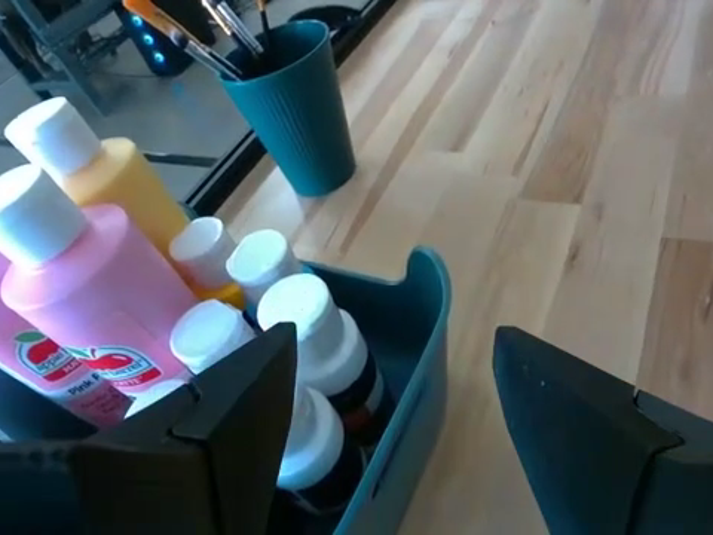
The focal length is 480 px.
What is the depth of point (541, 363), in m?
0.084
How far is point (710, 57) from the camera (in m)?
0.347
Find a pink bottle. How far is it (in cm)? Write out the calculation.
Position in the image: (94, 287)
Opposite edges: (47, 333), (130, 223)
Apparent span = sqrt((130 - 47)^2 + (333 - 223)^2) = 138 px
Actual span ≈ 4.6 cm
Distance = focal length * actual span / apparent span = 480 * 4.6 / 138 = 16.0 cm
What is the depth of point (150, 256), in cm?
17.7
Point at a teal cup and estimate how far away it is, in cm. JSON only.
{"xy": [288, 103], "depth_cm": 31.1}
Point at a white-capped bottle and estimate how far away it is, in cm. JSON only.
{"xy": [339, 372], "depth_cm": 17.9}
